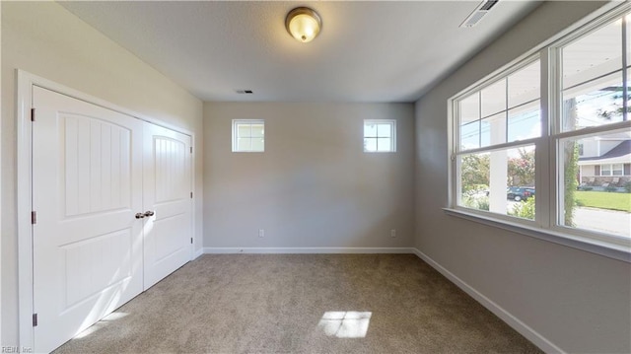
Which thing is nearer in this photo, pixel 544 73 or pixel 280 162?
pixel 544 73

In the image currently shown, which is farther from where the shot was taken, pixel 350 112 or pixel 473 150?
pixel 350 112

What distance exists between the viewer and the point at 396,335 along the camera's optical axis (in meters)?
1.80

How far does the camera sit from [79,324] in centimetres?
184

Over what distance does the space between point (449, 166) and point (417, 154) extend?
0.83m

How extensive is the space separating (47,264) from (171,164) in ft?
5.14

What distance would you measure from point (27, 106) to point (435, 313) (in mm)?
3576

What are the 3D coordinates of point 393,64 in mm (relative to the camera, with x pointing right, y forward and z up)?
(869, 2467, 1247)

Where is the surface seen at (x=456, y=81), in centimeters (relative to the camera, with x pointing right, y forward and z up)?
(167, 262, 113)

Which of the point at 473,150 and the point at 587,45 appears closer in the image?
the point at 587,45

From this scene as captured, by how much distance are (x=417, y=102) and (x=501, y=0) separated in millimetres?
2048

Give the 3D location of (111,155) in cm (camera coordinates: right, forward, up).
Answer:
(-193, 211, 21)

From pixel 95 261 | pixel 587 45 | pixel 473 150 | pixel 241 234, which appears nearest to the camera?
pixel 587 45

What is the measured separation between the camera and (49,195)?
5.33ft

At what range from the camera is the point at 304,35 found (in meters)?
1.77

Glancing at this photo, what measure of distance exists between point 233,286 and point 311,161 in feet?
6.90

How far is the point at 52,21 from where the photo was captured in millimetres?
1625

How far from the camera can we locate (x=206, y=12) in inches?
67.2

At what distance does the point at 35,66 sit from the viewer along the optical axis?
1.53 m

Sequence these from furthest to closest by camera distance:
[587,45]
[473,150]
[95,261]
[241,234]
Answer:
[241,234]
[473,150]
[95,261]
[587,45]

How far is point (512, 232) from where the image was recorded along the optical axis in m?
1.90

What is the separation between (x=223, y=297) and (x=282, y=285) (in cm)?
65

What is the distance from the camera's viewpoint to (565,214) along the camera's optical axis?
161 cm
